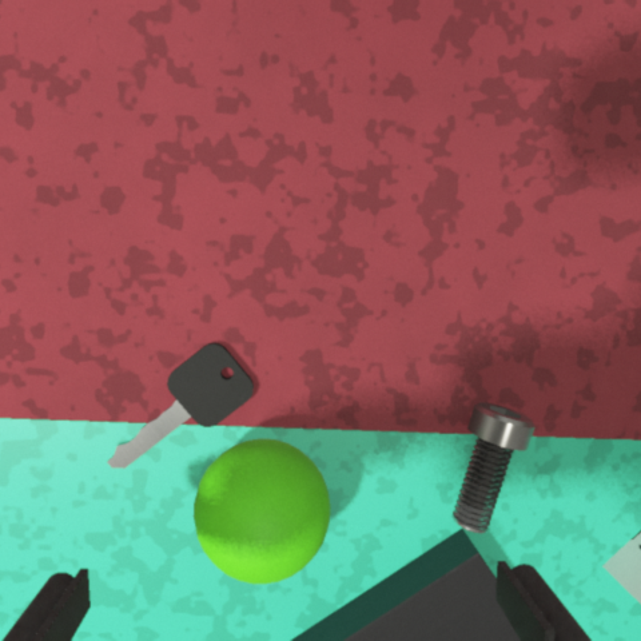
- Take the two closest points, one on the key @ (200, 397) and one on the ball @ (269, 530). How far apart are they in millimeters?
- ~10 mm
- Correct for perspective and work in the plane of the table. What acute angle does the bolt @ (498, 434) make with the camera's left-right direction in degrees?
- ~75°
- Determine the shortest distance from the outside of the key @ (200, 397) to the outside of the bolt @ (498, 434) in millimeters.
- ~69 mm
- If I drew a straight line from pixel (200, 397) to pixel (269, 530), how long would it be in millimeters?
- ~49 mm
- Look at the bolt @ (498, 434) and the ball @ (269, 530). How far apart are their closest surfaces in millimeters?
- ~43 mm
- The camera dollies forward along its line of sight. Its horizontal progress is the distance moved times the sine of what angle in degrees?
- ~10°
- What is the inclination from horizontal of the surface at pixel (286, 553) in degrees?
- ~22°
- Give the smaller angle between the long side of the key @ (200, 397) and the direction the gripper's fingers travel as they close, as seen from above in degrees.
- ~37°
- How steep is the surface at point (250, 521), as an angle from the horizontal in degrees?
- ~22°
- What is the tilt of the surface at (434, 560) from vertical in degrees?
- ~0°
